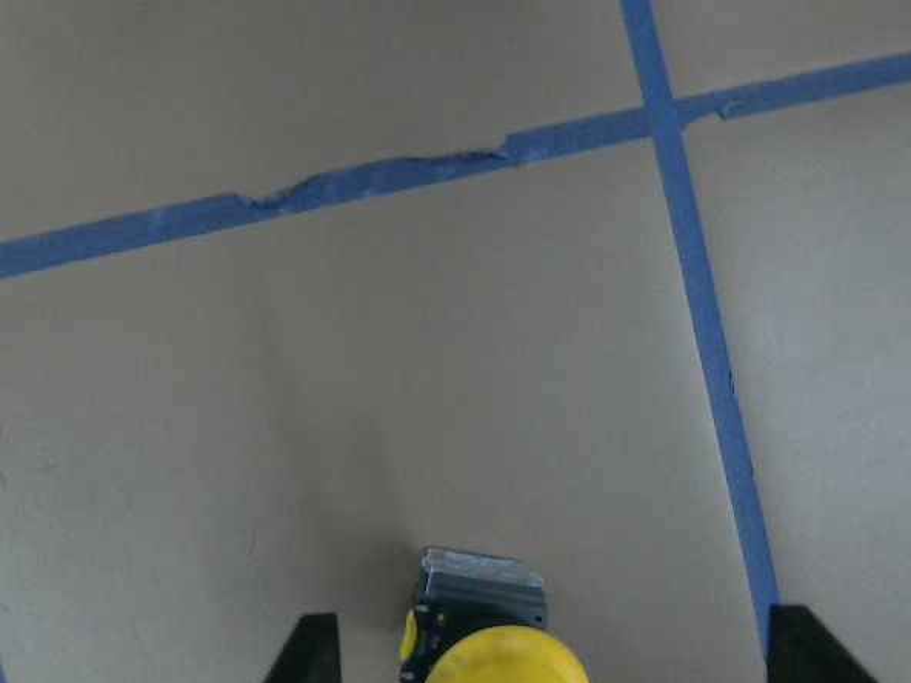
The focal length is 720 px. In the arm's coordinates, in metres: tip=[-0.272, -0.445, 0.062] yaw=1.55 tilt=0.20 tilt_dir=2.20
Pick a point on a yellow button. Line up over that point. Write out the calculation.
Yellow button: at (500, 680)
Where the gripper would land: (548, 628)
Offset right in the picture ≈ -0.013 m
Offset up in the picture ≈ -0.006 m
Picture right, in the arm's axes = (cos(yaw), sin(yaw)) = (cos(1.55), sin(1.55)) = (0.021, 1.000)
Picture up, in the arm's axes = (-sin(yaw), cos(yaw)) = (-1.000, 0.021)
Move = offset right × picture right + offset up × picture up = -0.013 × (0.021, 1.000) + (-0.006) × (-1.000, 0.021) = (0.006, -0.013) m
Target = tip + move = (-0.272, -0.445) + (0.006, -0.013) = (-0.266, -0.458) m
Length of the move = √(0.006² + (-0.013)²) = 0.014 m
Lined up before moving (within 0.02 m)? 0.014 < 0.02, so yes
